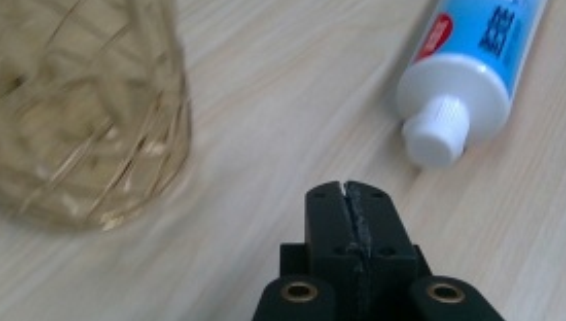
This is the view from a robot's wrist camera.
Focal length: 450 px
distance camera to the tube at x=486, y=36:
6.2 in
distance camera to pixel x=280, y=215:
5.8 in
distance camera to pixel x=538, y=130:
6.8 in
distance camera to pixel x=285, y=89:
7.2 in
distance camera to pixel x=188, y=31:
7.9 in
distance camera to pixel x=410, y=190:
6.1 in
